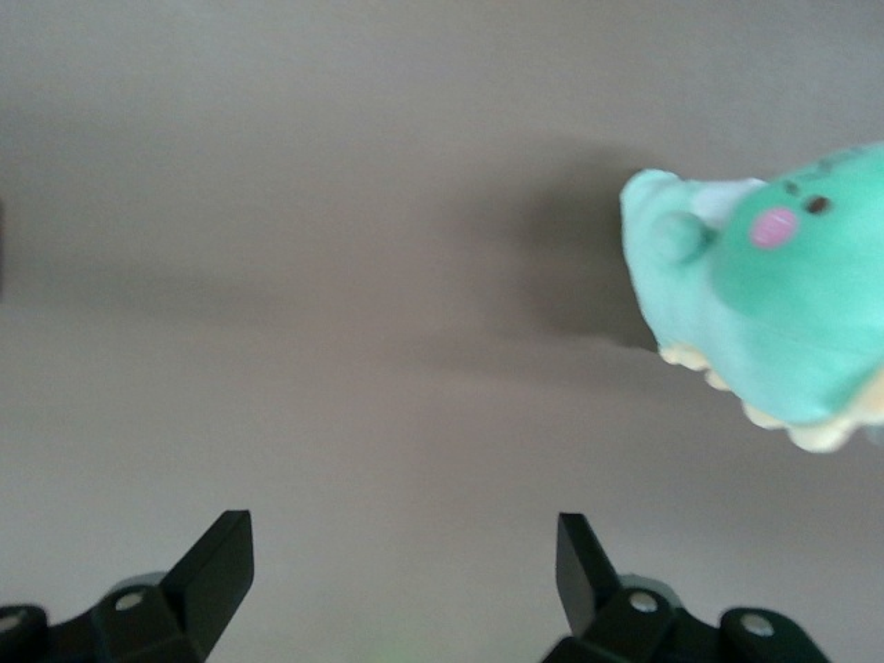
(1) how should the end effector move to reach the green plush dinosaur located at (772, 311), relative to itself
I need it in centimetres. Just the number. Use signs: + is left and down and forward.
Solution: [-14.7, -6.2, 6.2]
